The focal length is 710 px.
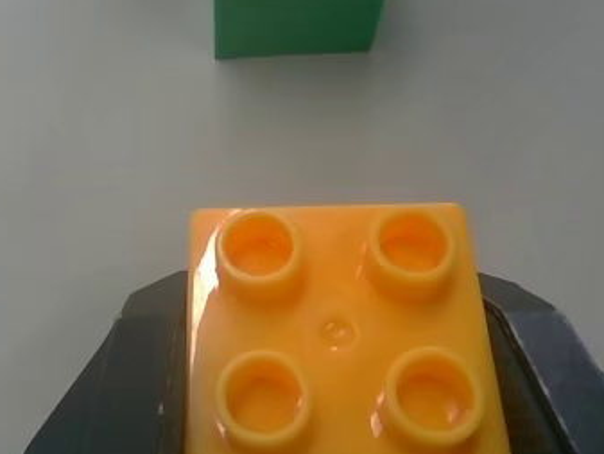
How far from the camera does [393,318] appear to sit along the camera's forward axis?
0.077 m

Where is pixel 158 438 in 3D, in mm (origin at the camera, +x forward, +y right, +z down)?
(62, -13, 19)

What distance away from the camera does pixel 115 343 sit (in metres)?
0.075

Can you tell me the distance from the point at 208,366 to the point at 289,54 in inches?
3.06

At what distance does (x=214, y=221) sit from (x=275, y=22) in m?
0.057

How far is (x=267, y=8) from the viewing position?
0.409 ft

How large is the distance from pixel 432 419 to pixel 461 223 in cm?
2.4

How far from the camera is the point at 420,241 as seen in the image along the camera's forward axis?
0.084 m

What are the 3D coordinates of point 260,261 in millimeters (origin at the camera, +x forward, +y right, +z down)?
(82, -5, 4)

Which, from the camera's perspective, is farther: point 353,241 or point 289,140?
point 289,140

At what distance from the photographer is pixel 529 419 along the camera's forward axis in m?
0.070

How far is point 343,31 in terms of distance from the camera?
132 mm

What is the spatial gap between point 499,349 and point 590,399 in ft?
0.040

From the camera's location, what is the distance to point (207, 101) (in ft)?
0.427

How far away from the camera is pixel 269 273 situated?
8.1 centimetres

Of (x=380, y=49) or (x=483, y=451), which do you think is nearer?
(x=483, y=451)

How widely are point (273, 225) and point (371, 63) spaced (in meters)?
0.064

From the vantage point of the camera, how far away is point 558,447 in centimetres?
6.6

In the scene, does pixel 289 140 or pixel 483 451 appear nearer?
pixel 483 451

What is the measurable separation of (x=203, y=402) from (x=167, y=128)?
0.221ft

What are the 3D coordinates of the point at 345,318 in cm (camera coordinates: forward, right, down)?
(7.7, 0.4, 1.0)
